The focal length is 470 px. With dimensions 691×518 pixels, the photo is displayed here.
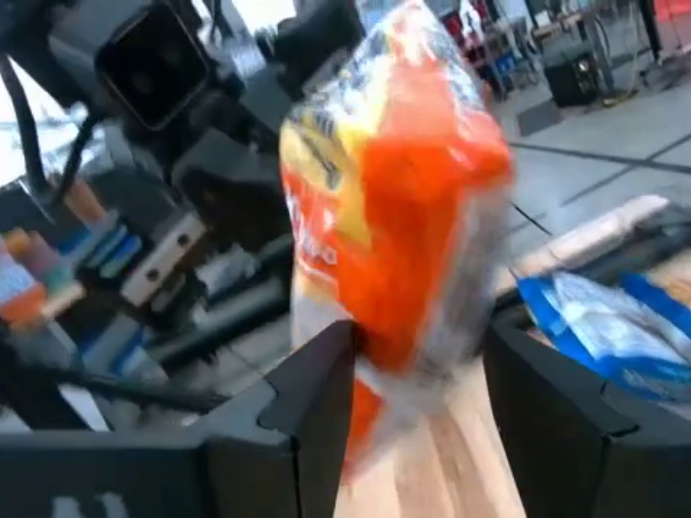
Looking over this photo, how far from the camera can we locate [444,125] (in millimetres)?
90

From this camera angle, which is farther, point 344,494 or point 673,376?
point 344,494

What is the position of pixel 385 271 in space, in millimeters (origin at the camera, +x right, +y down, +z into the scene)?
(9, 3, 100)

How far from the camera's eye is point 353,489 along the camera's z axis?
0.417 metres

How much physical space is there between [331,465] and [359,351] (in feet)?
0.113

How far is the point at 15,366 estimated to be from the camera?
478 millimetres

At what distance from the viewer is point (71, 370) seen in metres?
0.483

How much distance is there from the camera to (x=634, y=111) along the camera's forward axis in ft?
12.096

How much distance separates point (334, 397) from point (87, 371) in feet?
1.609

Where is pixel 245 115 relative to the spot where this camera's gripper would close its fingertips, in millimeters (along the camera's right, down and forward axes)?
(-62, -84, 107)

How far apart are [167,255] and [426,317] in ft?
0.562

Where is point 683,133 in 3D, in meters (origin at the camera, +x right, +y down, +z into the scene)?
(2.142, -0.801, 2.838)

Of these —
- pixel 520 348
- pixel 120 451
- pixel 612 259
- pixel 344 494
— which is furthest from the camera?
pixel 612 259

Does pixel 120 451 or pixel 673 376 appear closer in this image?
pixel 120 451

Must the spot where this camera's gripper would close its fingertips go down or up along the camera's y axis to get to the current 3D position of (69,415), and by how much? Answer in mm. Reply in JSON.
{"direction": "down", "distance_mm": 143}

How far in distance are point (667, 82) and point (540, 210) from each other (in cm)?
231.8

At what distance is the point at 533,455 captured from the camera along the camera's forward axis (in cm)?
7.7

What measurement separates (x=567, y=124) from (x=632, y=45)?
109.4 cm

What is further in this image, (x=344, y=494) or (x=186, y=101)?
(x=344, y=494)

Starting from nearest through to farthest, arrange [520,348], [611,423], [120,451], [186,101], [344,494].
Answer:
[120,451] < [611,423] < [520,348] < [186,101] < [344,494]

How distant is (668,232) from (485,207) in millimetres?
518

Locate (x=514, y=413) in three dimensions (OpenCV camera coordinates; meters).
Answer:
(0.031, 0.028, 0.084)

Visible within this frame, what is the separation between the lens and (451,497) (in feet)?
1.172

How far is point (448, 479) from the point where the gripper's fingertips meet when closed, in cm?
31.8

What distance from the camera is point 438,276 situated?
96mm

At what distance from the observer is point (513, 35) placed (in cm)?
483.3

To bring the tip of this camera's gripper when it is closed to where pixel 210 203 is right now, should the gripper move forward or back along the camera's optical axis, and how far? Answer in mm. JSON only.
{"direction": "forward", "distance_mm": 115}
